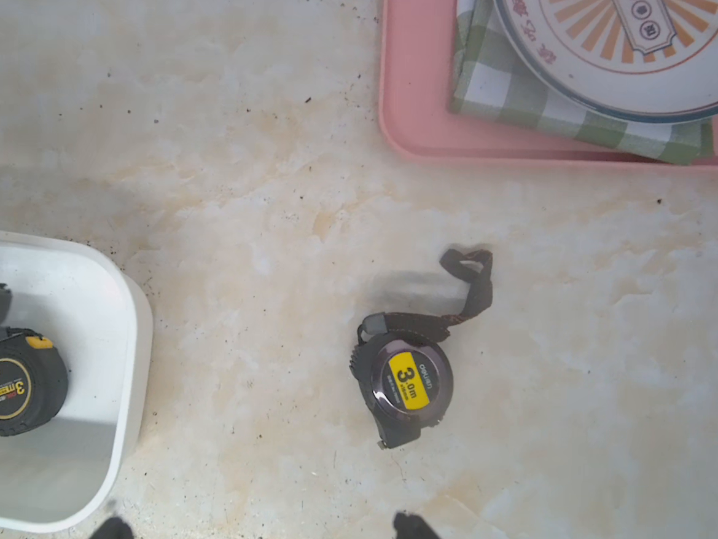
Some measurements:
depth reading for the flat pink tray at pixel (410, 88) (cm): 31.8
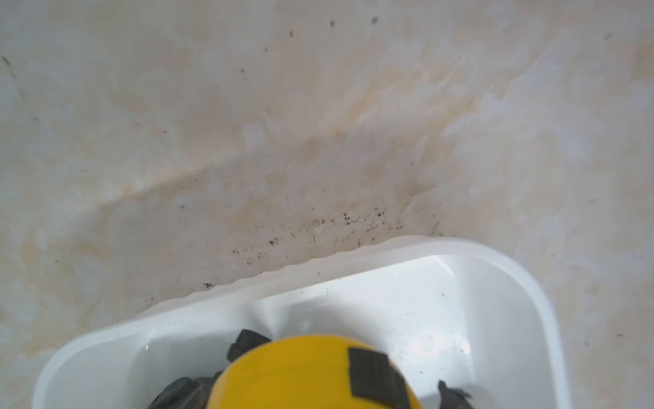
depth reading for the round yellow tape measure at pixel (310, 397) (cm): 6.2
